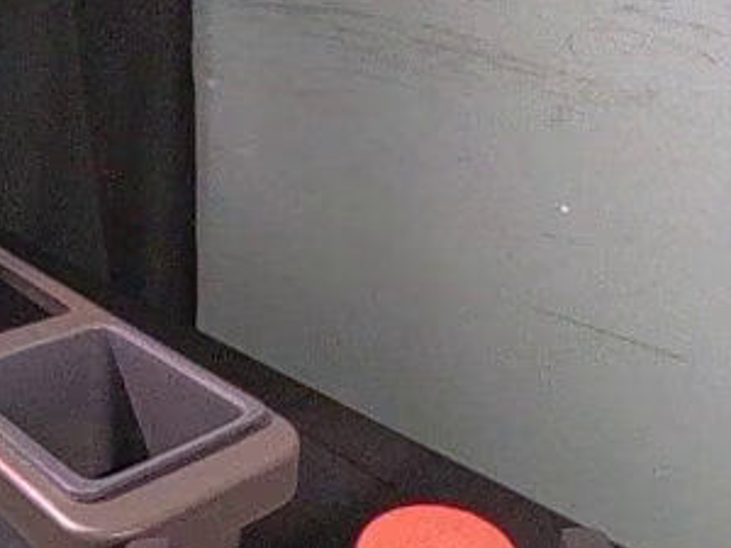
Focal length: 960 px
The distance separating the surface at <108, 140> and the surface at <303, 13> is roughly 25.7 centimeters.
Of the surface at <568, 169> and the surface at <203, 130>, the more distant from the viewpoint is the surface at <203, 130>.
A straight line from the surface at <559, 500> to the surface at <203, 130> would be 50.3 centimeters long.
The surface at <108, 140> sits 97.3 centimeters from the camera.
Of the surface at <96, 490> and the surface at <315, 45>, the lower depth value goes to the surface at <96, 490>.
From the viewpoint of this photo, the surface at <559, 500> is 83.6 centimeters away.
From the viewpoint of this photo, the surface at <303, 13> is 86.3 centimeters away.
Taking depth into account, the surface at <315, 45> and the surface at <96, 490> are 72.1 centimeters apart.
